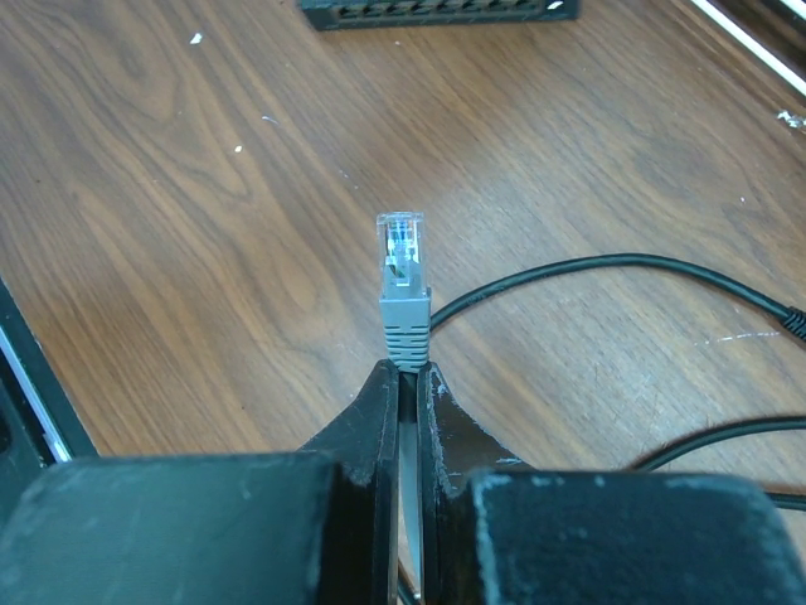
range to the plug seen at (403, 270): 12 centimetres
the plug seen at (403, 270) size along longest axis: 4 centimetres
